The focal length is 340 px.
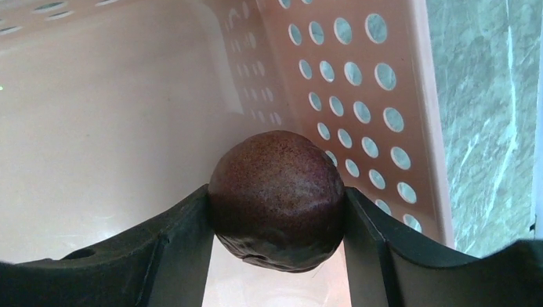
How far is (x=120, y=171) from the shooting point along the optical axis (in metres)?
0.144

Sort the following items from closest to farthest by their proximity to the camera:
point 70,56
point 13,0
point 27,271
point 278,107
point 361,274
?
1. point 27,271
2. point 13,0
3. point 361,274
4. point 70,56
5. point 278,107

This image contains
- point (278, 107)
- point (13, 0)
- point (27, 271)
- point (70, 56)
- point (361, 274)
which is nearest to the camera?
point (27, 271)

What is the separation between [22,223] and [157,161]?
5.3cm

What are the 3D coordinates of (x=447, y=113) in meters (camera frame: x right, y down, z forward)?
(0.119, -0.027, 0.222)

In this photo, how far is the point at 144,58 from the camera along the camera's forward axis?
136 millimetres

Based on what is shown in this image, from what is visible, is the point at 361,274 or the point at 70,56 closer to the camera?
the point at 361,274

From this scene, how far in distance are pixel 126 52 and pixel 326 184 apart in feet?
0.298

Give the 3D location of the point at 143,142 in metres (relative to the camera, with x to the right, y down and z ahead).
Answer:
(-0.053, -0.005, 0.144)

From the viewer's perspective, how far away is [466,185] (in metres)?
0.253

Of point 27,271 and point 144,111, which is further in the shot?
point 144,111

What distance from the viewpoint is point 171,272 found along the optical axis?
0.304 ft

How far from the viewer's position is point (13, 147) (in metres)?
0.127

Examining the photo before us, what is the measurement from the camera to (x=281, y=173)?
0.120 metres

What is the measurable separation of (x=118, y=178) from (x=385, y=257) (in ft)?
0.370

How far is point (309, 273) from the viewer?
0.660 ft

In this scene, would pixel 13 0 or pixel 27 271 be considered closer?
pixel 27 271

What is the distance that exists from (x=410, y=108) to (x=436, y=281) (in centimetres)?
6.3

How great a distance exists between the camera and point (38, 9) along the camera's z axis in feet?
0.304

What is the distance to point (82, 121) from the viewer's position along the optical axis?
0.438ft

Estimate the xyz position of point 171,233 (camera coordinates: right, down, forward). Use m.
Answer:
(-0.027, 0.021, 0.093)

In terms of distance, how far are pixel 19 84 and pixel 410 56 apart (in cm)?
13.0

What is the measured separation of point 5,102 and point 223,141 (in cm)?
7.9
